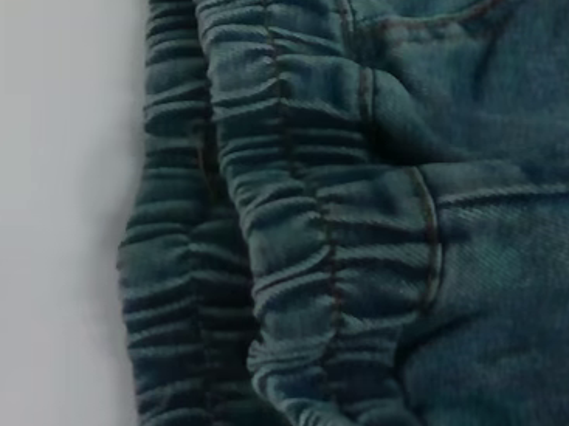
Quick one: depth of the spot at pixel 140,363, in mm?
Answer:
229
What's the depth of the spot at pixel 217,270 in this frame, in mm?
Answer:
232
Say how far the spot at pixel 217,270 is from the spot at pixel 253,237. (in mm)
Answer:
16
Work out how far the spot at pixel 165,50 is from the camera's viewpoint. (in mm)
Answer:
255
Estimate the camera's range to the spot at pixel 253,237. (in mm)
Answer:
223
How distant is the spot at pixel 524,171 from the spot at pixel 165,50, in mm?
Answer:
99
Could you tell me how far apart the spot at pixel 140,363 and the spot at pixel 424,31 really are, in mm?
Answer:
119
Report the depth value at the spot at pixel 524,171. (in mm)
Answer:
243
